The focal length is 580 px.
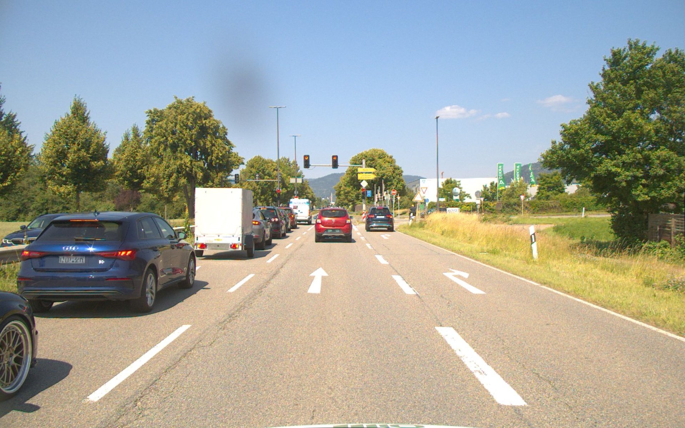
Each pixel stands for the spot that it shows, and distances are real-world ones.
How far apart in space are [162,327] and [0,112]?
35.0 m

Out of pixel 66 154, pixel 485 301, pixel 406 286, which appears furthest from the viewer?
pixel 66 154

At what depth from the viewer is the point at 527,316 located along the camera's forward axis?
8287 millimetres

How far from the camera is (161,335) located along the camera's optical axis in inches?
276

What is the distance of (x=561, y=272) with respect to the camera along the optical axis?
43.9ft

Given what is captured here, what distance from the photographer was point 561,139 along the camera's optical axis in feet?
86.2

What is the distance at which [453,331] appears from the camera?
23.8 feet

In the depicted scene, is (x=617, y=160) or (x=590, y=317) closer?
(x=590, y=317)

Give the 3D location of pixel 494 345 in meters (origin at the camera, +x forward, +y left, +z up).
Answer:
(6.60, -1.67, -1.47)

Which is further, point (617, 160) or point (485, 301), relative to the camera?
point (617, 160)

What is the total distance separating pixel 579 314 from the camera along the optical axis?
8.51 metres

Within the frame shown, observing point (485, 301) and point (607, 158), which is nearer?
point (485, 301)

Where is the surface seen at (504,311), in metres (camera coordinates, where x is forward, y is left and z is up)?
(8.78, -2.38, -1.46)

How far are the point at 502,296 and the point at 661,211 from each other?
19.2 metres

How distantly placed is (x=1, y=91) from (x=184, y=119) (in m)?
43.6

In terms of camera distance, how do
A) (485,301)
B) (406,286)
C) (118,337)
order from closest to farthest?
(118,337)
(485,301)
(406,286)

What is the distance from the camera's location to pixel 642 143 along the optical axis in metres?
26.3

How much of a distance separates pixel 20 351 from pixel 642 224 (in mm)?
27700

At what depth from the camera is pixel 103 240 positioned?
314 inches

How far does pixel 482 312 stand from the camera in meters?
8.68

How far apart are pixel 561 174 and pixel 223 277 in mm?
19020

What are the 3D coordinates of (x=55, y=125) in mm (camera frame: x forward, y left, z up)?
(47180, 23963, 6691)

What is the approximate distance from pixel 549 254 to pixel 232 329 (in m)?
14.5
